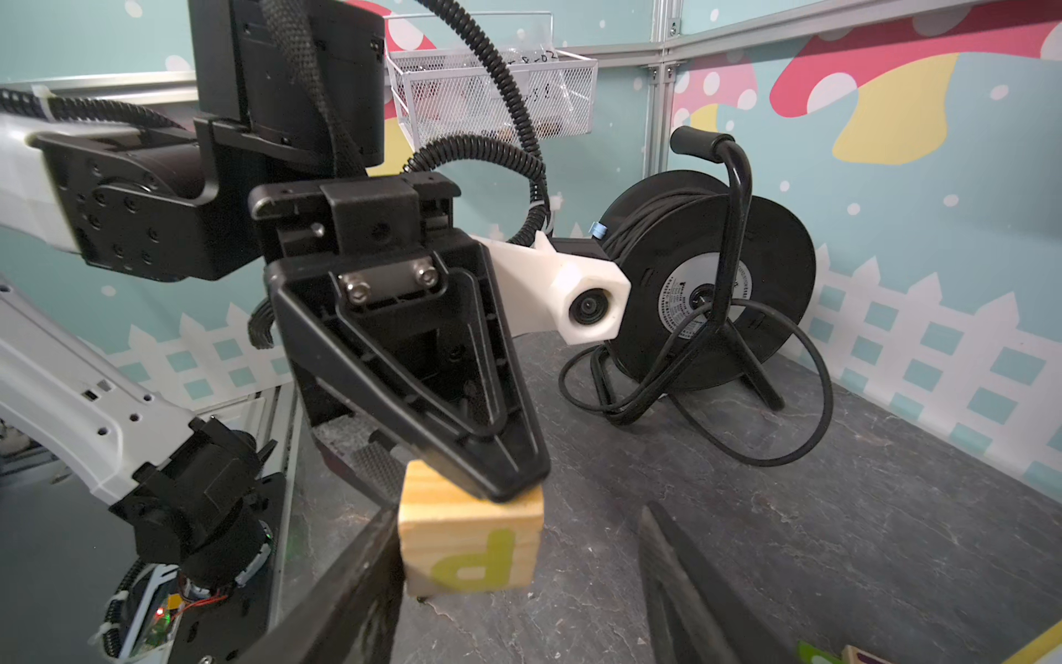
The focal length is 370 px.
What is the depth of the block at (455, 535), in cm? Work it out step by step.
True size ≈ 3.1 cm
Endpoints: (398, 524), (537, 551)
Size in pixels = sqrt((537 - 398)^2 + (551 - 524)^2) = 142 px
Distance = focal length * true size / size in pixels = 370 * 3.1 / 142 = 8.1 cm
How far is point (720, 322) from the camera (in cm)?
38.9
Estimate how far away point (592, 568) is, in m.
0.348
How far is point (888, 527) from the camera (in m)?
0.353
